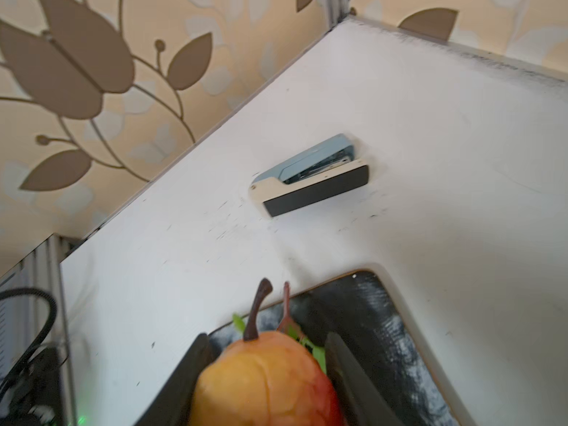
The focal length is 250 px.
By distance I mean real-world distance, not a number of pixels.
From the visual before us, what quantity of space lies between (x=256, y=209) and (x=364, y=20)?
1.398 ft

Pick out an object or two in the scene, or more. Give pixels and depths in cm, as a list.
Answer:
- red-yellow pear [271,389]: 6.6 cm

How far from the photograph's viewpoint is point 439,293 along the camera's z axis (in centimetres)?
25.1

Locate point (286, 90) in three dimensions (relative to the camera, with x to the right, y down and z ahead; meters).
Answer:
(0.004, -0.211, 0.449)

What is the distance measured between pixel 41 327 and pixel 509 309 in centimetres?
60.1

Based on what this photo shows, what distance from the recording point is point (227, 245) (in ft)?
1.12

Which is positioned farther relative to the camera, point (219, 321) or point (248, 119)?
point (248, 119)

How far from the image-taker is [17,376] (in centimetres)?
31.6

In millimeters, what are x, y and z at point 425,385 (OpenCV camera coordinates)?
(116, 133, 212)

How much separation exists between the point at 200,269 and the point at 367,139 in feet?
0.95

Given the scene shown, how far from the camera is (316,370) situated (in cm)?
7.7

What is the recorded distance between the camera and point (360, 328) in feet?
0.80

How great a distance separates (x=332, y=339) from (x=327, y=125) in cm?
34.3

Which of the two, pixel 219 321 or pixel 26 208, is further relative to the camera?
pixel 26 208

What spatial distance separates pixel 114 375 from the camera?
303mm

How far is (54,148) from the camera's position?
1.235 feet

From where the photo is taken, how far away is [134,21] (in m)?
0.35
